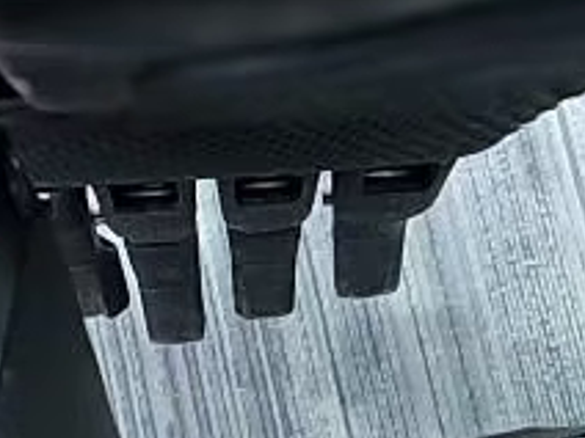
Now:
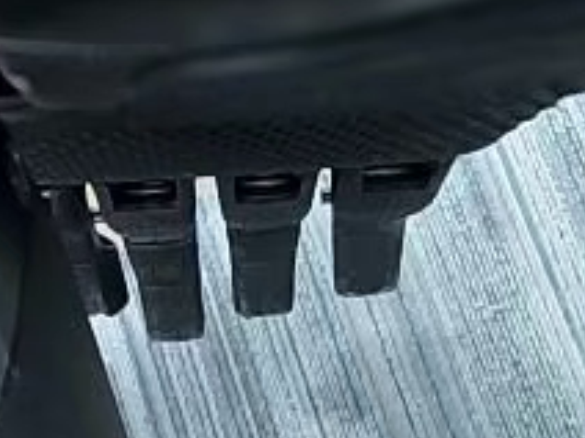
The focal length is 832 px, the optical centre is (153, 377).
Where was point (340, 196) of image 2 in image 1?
on the gripper
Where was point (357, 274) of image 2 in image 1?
on the gripper
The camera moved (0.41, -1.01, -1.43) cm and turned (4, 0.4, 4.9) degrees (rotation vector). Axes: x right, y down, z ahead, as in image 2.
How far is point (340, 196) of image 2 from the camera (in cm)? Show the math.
Same point in image 1: it moves with the camera, so can't triangulate
Depth by eye ≈ 11.4 cm
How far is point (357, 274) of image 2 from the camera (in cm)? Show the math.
Same point in image 1: it moves with the camera, so can't triangulate
Depth by eye ≈ 14.7 cm
